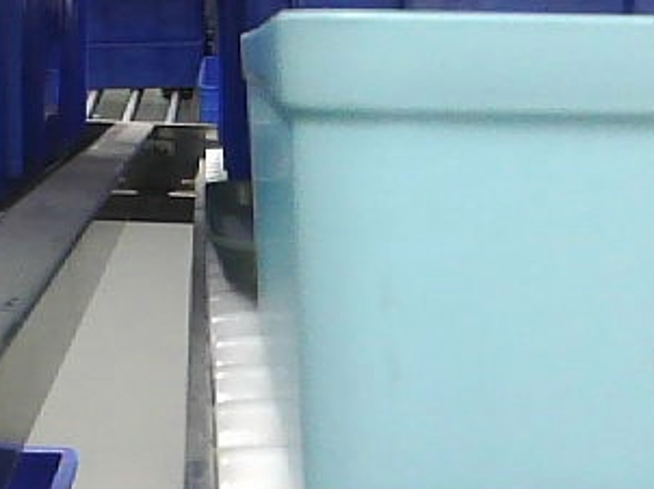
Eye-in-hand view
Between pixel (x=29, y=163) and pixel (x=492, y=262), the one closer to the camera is pixel (x=492, y=262).
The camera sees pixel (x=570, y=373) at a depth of 23.5 centimetres.
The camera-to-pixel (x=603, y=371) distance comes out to 23.6 centimetres.
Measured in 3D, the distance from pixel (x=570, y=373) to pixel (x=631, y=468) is 2.7 centimetres.
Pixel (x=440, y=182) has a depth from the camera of 22.5 centimetres.
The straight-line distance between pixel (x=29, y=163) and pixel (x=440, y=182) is 51.7 centimetres.
